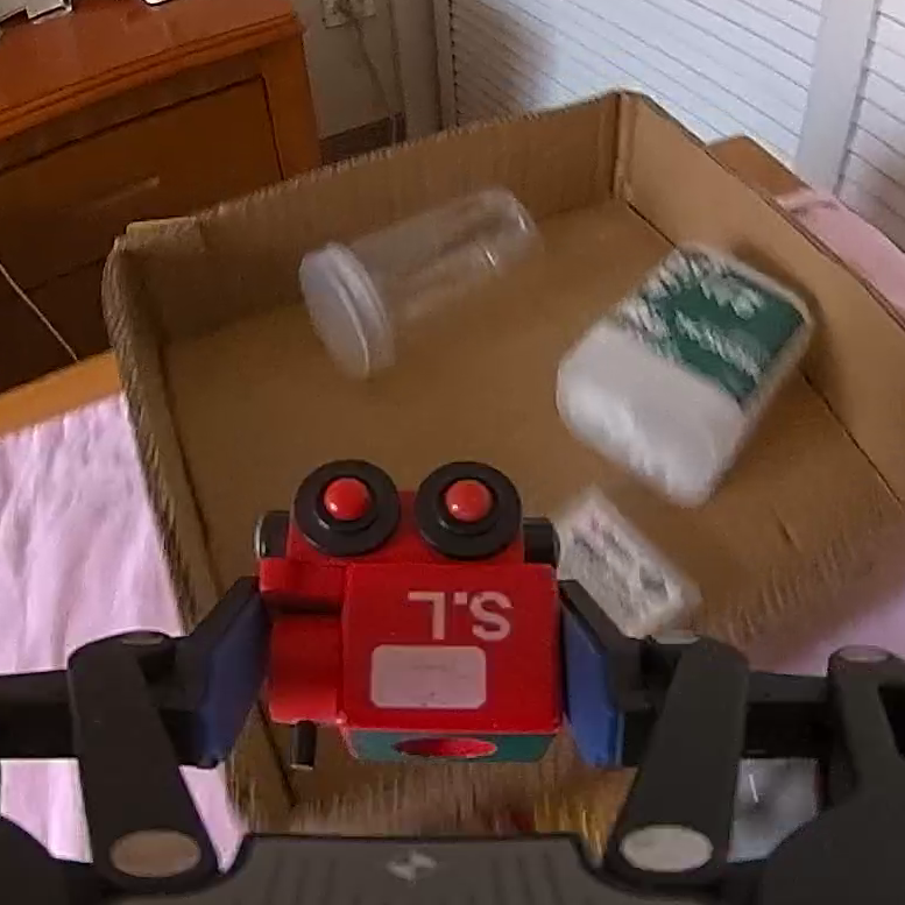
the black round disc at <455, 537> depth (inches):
5.6
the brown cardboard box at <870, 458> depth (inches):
11.9
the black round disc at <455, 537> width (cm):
1.8
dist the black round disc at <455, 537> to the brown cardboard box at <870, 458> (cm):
23.3
